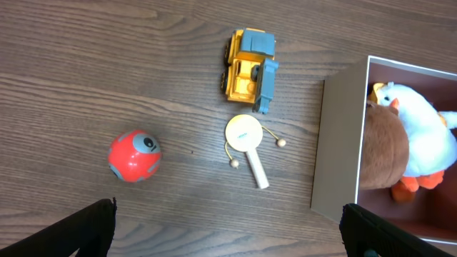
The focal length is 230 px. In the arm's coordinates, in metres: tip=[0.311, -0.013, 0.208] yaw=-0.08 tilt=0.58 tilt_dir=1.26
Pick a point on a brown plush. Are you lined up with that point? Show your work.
Brown plush: pixel (384, 145)
Going straight down, the gripper lands at: (204, 171)
Error right in the picture ≈ 0.196 m
Error up in the picture ≈ 0.035 m
Picture right, in the arm's axes = (cos(yaw), sin(yaw)) = (cos(-0.08), sin(-0.08)) = (0.997, -0.080)
Picture up, in the arm's axes = (-sin(yaw), cos(yaw)) = (0.080, 0.997)
Move = error right × picture right + error up × picture up = 0.196 × (0.997, -0.080) + 0.035 × (0.080, 0.997) = (0.198, 0.019) m
New position = tip + move = (0.311, -0.013) + (0.198, 0.019) = (0.509, 0.006) m
Length of the move = √(0.198² + 0.019²) = 0.199 m
Lined up (within 0.02 m)? 0.199 ≥ 0.02, so no
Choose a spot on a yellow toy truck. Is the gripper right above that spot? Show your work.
Yellow toy truck: pixel (248, 76)
Going straight down, the gripper lands at: (204, 171)
Error right in the picture ≈ 0.045 m
Error up in the picture ≈ 0.115 m
Picture right, in the arm's axes = (cos(yaw), sin(yaw)) = (cos(-0.08), sin(-0.08)) = (0.997, -0.080)
Picture up, in the arm's axes = (-sin(yaw), cos(yaw)) = (0.080, 0.997)
Move = error right × picture right + error up × picture up = 0.045 × (0.997, -0.080) + 0.115 × (0.080, 0.997) = (0.054, 0.111) m
New position = tip + move = (0.311, -0.013) + (0.054, 0.111) = (0.365, 0.098) m
Length of the move = √(0.054² + 0.111²) = 0.123 m
Lined up (within 0.02 m)? 0.123 ≥ 0.02, so no
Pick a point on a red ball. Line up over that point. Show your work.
Red ball: pixel (133, 153)
Going straight down, the gripper lands at: (204, 171)
Error right in the picture ≈ -0.078 m
Error up in the picture ≈ 0.024 m
Picture right, in the arm's axes = (cos(yaw), sin(yaw)) = (cos(-0.08), sin(-0.08)) = (0.997, -0.080)
Picture up, in the arm's axes = (-sin(yaw), cos(yaw)) = (0.080, 0.997)
Move = error right × picture right + error up × picture up = -0.078 × (0.997, -0.080) + 0.024 × (0.080, 0.997) = (-0.076, 0.030) m
New position = tip + move = (0.311, -0.013) + (-0.076, 0.030) = (0.235, 0.017) m
Length of the move = √((-0.076)² + 0.030²) = 0.082 m
Lined up to begin with (within 0.02 m)? 0.082 ≥ 0.02, so no
